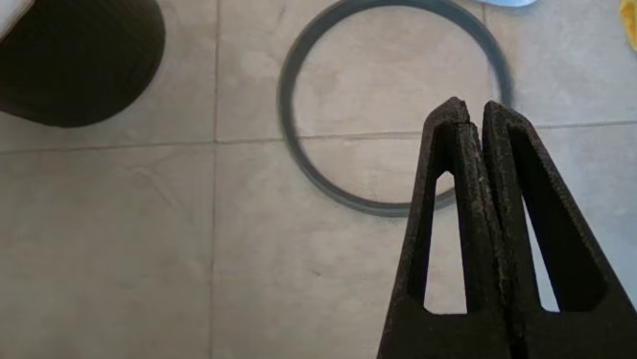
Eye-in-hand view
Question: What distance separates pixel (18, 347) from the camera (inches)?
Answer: I'd say 27.6 inches.

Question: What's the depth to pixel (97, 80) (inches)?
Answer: 25.8 inches, roughly.

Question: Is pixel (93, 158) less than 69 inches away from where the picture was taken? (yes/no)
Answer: Yes

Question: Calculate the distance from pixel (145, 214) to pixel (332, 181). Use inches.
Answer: Somewhere around 8.0 inches.

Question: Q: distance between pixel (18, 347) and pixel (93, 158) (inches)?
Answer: They're about 8.1 inches apart.

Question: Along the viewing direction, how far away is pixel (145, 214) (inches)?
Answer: 27.7 inches.

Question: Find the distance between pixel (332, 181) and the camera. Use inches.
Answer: The depth is 26.5 inches.

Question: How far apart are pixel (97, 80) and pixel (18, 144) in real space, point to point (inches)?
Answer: Approximately 5.8 inches.

